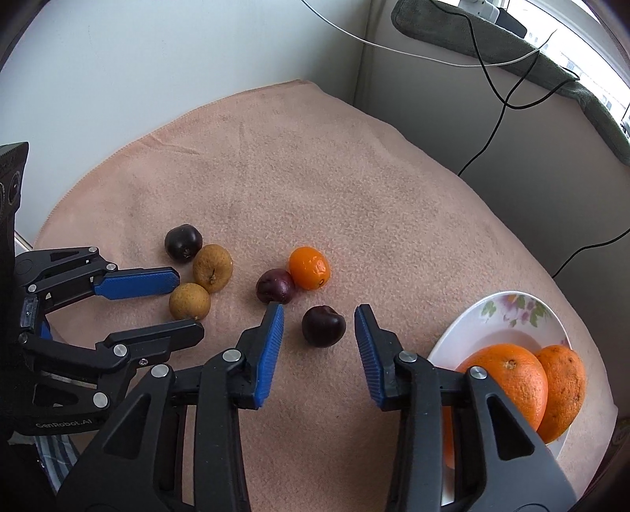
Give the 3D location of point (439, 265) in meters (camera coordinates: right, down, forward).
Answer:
(0.094, 0.013, 0.169)

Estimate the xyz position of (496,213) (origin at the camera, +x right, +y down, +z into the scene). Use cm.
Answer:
(29.3, -5.6, 31.1)

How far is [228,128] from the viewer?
238mm

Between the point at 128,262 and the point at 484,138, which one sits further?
the point at 484,138

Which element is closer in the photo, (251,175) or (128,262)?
(128,262)

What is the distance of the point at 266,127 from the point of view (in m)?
0.241

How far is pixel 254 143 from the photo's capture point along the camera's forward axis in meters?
0.225

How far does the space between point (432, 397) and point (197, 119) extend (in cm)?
33.2

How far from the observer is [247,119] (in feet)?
0.814

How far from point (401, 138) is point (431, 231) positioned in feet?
0.434

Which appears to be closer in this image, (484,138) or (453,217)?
(453,217)

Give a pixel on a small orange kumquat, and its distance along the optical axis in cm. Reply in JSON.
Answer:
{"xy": [310, 268], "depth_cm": 14.3}

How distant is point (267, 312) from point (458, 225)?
17.8cm

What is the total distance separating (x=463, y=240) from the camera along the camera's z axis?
0.601ft

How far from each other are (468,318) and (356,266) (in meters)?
0.083

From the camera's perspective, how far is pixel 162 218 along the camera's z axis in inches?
6.73

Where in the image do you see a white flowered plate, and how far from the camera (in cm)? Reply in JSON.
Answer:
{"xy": [507, 311], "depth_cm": 12.5}

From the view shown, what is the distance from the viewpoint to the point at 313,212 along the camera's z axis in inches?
7.31

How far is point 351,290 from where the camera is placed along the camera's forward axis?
156 millimetres
